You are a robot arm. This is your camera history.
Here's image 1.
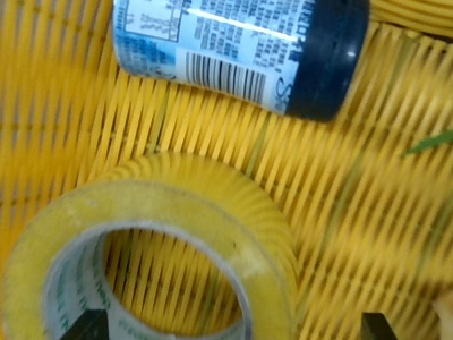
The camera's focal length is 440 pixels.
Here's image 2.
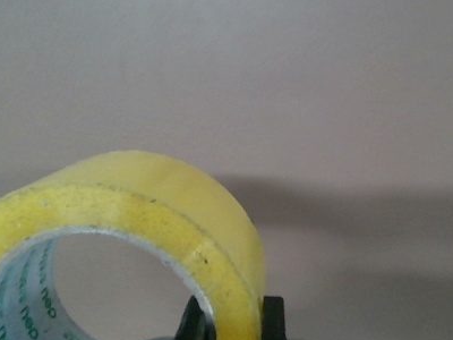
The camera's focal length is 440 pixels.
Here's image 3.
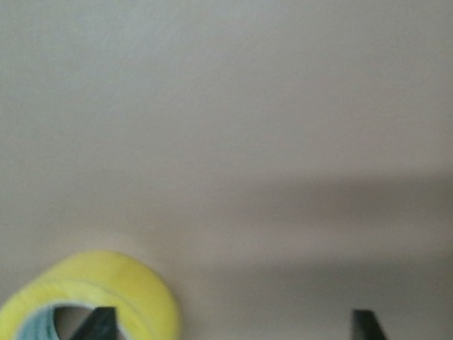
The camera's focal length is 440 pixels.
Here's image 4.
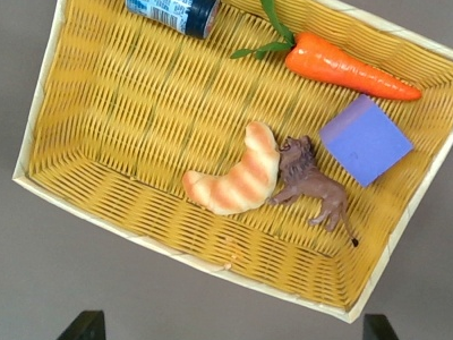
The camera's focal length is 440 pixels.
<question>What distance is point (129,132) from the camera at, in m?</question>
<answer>Close to 0.499 m.</answer>
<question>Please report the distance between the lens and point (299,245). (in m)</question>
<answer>0.500 m or so.</answer>
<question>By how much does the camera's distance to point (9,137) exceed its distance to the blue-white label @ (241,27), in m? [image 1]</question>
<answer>by 0.039 m</answer>
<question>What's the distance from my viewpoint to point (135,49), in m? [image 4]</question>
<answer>Estimated at 0.473 m.</answer>
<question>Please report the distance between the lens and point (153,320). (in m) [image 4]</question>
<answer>It's 0.573 m away.</answer>
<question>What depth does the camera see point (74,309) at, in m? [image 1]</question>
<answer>Depth: 0.192 m.</answer>
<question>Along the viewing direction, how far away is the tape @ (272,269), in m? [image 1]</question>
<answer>Estimated at 0.154 m.</answer>
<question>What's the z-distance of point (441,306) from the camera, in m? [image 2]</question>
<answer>It's roughly 0.280 m from the lens.</answer>
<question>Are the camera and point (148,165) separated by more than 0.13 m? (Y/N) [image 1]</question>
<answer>Y.</answer>
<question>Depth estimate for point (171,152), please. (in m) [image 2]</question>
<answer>0.303 m from the camera.</answer>
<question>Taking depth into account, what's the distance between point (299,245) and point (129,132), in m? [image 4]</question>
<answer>0.230 m or so.</answer>
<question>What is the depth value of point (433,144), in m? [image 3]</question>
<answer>0.279 m, roughly.</answer>
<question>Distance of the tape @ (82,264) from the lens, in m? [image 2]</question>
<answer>It's about 0.333 m away.</answer>
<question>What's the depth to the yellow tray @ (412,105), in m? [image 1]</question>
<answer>Approximately 0.177 m.</answer>
